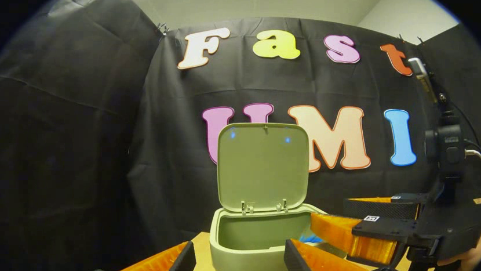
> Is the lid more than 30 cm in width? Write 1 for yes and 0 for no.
0
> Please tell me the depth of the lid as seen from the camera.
35.0 cm
